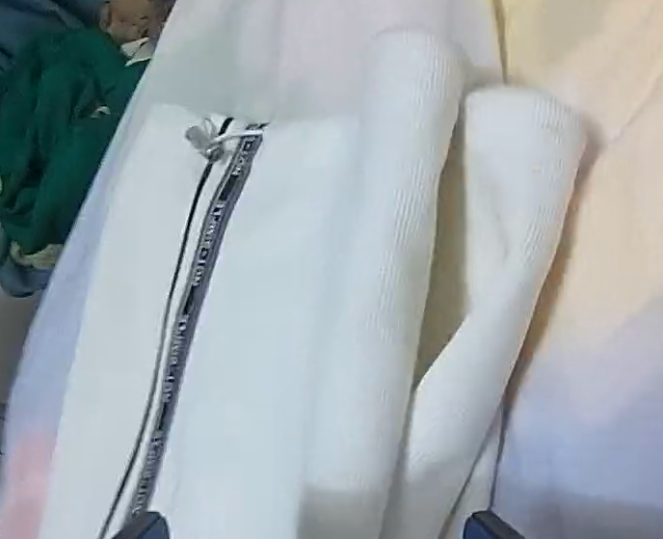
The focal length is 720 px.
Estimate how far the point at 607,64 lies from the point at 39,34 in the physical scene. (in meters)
1.47 m

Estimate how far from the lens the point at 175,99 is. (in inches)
18 in

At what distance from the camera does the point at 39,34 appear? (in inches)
56 in

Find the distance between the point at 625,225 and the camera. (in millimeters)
171 mm

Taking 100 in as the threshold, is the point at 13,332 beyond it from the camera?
No

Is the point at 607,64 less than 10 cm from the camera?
No

